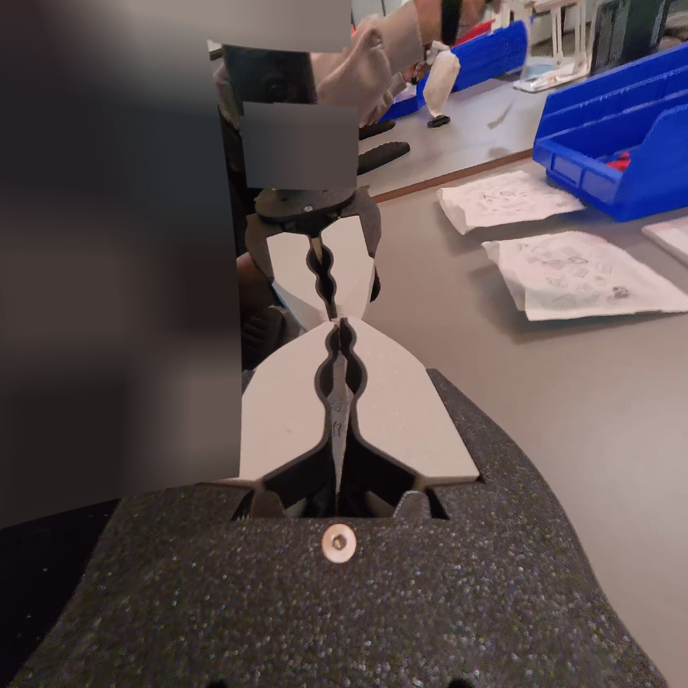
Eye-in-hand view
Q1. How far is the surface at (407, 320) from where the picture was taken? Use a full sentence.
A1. As far as I can tell, the surface at (407, 320) is 31.8 centimetres from the camera.

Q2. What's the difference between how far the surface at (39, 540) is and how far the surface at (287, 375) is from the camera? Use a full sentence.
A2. With the surface at (287, 375) set to zero depth, the surface at (39, 540) sits at 4.3 centimetres.

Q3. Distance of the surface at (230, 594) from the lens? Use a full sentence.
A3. The camera depth at the surface at (230, 594) is 4.4 centimetres.

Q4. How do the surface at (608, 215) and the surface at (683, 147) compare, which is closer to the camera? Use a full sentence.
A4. Weighing the surface at (608, 215) against the surface at (683, 147) for camera distance, the nearer is the surface at (683, 147).

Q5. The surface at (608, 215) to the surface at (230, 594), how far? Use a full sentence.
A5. As the crow flies, the surface at (608, 215) to the surface at (230, 594) is 47.5 centimetres.

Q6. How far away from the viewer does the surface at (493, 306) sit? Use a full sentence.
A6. The distance between the lens and the surface at (493, 306) is 29.3 centimetres.

